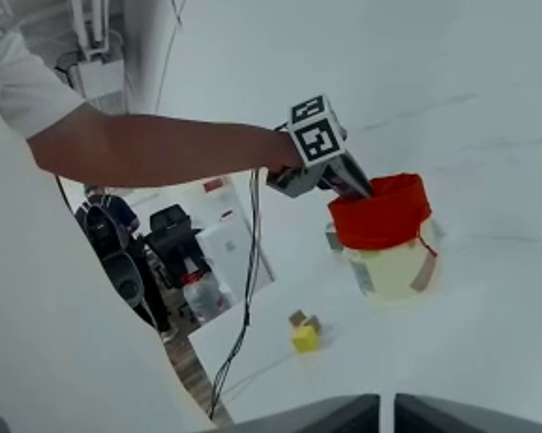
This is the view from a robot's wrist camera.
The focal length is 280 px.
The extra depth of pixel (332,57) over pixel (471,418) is 26.6 inches.
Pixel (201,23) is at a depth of 56.2 inches.
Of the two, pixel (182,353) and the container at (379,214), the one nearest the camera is the container at (379,214).
